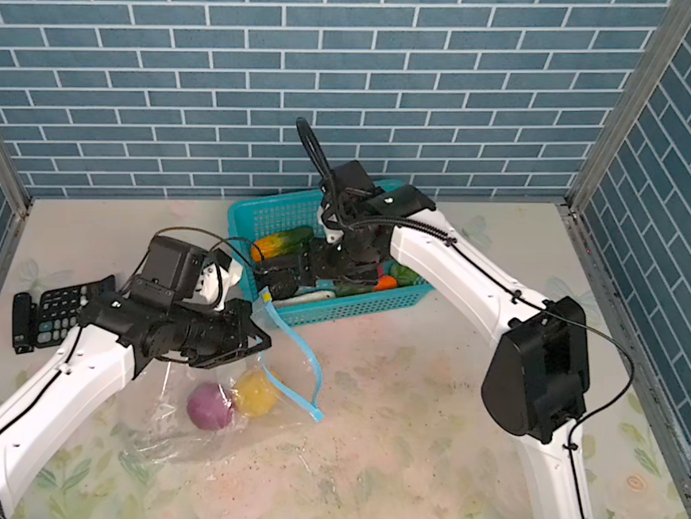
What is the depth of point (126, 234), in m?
1.194
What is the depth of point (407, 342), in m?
1.043
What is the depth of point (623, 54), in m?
1.012
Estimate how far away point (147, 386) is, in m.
0.950
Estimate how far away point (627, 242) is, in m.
1.116
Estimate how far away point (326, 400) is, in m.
0.955
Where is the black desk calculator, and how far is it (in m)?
(55, 304), 1.048 m
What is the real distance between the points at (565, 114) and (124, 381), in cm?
96.4
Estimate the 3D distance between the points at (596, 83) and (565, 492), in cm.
76.5
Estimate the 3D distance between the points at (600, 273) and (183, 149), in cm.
87.8
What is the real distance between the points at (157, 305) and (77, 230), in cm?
63.5
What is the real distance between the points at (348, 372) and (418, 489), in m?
0.209
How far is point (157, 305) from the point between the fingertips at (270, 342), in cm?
21.2
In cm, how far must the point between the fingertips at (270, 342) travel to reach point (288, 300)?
22.8
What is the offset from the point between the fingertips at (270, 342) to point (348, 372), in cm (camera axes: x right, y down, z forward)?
12.8, 7.8, 18.5
